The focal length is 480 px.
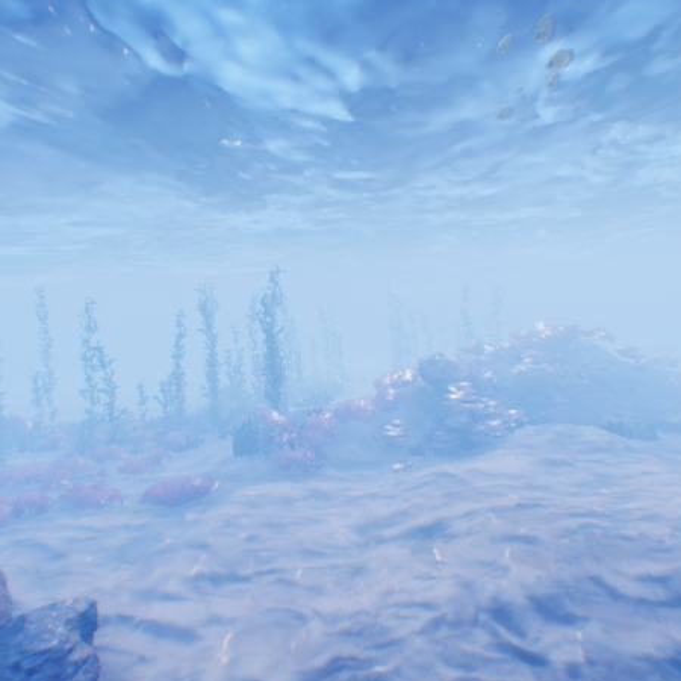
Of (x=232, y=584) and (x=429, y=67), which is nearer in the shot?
(x=232, y=584)

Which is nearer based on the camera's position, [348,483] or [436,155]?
[348,483]

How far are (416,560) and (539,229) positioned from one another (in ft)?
133

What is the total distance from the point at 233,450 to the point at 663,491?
14370 millimetres

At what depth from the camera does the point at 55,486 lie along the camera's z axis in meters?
17.9

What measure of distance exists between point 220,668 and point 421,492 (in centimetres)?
715

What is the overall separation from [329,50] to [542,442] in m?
13.6

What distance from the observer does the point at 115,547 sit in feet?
41.3

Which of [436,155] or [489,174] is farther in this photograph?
[489,174]

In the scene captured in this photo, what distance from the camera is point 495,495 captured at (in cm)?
1205

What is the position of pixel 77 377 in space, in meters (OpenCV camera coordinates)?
(-36.88, 5.15, 66.05)

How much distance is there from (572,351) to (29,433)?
30885 mm

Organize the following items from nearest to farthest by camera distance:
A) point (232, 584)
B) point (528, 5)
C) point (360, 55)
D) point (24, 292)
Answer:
point (232, 584) < point (528, 5) < point (360, 55) < point (24, 292)

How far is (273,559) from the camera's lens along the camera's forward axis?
37.2ft

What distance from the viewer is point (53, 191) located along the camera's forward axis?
22546 mm

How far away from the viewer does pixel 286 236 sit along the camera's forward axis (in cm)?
3902

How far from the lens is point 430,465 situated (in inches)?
671

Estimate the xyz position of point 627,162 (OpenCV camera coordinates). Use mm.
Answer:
(14508, -9074, 25215)

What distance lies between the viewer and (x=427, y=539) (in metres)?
10.8

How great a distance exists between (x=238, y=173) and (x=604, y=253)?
62709 millimetres

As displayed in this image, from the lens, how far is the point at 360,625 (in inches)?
331

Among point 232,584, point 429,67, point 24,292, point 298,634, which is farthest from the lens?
point 24,292

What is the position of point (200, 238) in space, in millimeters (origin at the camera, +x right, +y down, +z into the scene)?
(-10998, -8001, 37043)
